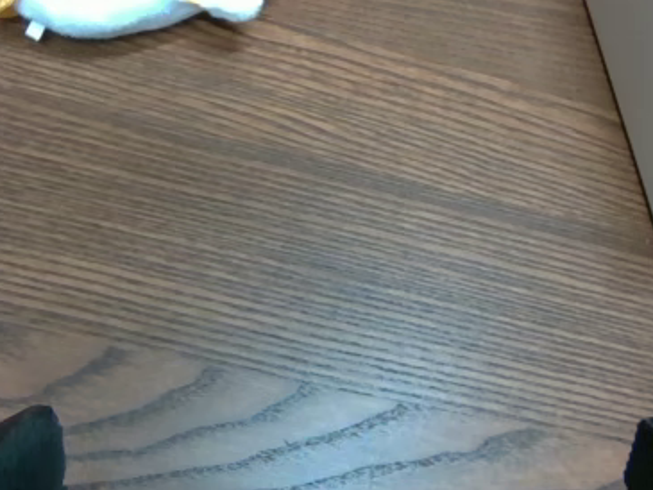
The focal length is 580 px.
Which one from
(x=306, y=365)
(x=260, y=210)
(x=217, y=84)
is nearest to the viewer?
(x=306, y=365)

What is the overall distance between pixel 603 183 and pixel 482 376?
11.5 centimetres

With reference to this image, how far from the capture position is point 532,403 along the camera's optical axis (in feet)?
0.648

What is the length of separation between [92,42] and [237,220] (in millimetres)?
101

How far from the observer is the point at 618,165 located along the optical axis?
26.0 centimetres

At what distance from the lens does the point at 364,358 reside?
194mm

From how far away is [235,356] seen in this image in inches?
7.35

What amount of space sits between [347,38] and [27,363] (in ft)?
0.614

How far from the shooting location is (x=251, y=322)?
19.3 cm

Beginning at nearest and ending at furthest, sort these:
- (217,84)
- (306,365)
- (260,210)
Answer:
1. (306,365)
2. (260,210)
3. (217,84)

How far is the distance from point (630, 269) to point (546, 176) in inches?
2.04

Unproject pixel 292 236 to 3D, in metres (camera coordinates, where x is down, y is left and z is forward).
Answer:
(-0.003, 0.012, 0.212)

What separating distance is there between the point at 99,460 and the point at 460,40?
23.7 centimetres

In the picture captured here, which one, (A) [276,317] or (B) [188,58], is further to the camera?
(B) [188,58]

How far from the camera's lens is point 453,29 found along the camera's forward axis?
0.933ft

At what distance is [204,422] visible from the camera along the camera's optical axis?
17.6cm

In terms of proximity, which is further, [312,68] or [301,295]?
[312,68]

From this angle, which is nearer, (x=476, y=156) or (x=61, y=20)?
(x=61, y=20)

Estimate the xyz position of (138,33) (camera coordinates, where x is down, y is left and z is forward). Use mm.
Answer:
(-89, 78, 244)

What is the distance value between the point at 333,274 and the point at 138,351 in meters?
0.069

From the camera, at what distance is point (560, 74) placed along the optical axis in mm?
283

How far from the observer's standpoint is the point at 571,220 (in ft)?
0.786

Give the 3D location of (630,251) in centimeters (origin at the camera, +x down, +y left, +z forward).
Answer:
(0.3, -12.8, 23.8)
